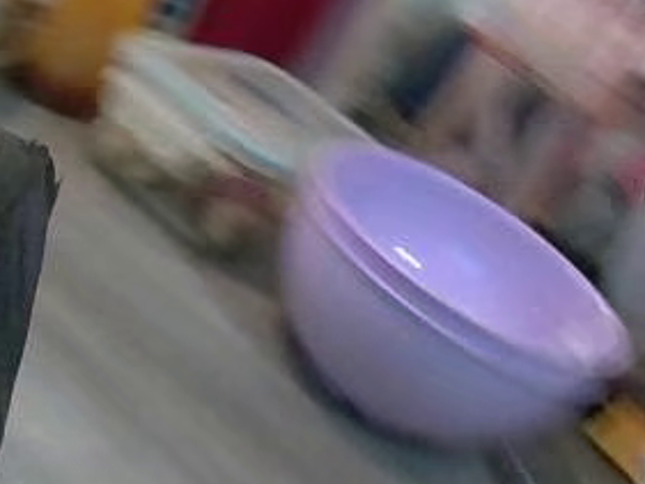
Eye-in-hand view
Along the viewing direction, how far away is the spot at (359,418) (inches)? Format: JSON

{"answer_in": 14.0}

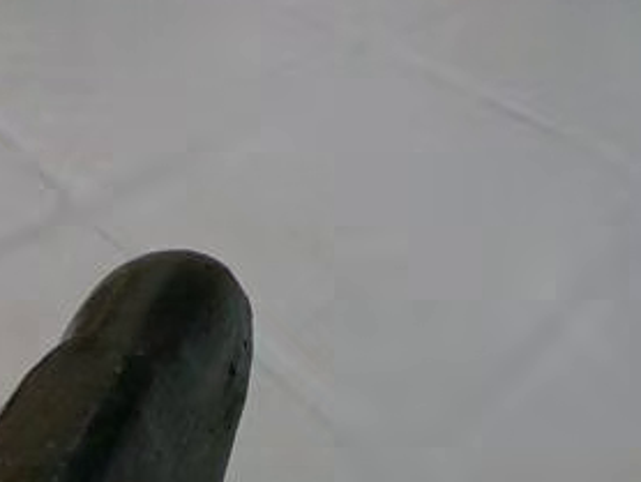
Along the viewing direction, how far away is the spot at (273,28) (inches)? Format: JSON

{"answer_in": 12.3}

